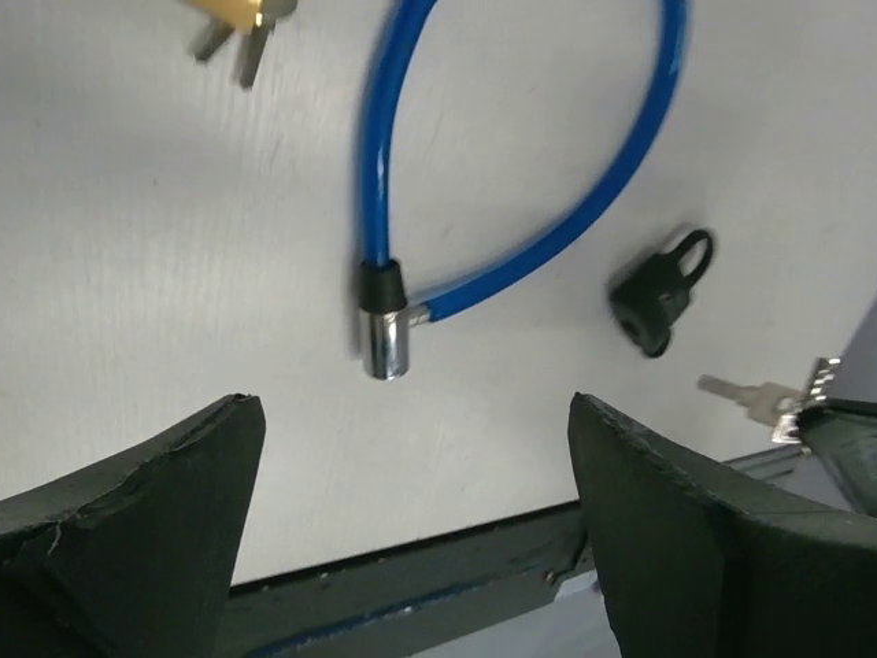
What distance along the pointing axis separates the jaws from the black padlock seen at <659, 288>?
1) 110 millimeters
2) 184 millimeters
=> 2) 184 millimeters
Which way is the black padlock seen at <659, 288> from the gripper, left or right?
1) right
2) left
=> 1) right
